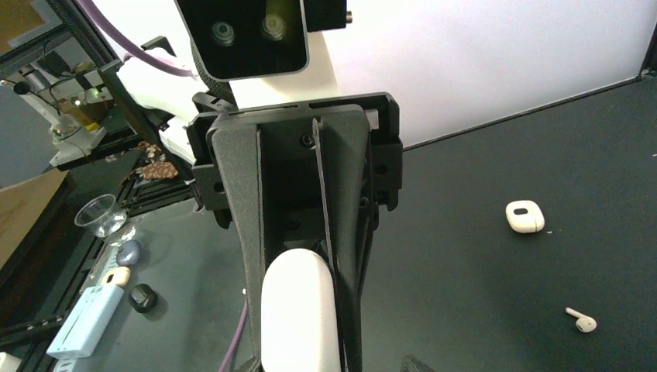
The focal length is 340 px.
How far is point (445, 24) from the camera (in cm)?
60.3
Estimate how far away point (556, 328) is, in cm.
38.5
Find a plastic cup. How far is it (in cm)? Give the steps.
Position in the image: (101, 216)
Edges: (89, 201), (111, 234)
Size in the image = √((111 - 89)² + (234 - 201)²) = 40 px
Physical size ≈ 8.3 cm
Distance from the camera = focal length × physical size / size in the image = 340 × 8.3 / 40 = 70.6 cm
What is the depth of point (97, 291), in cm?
61.0
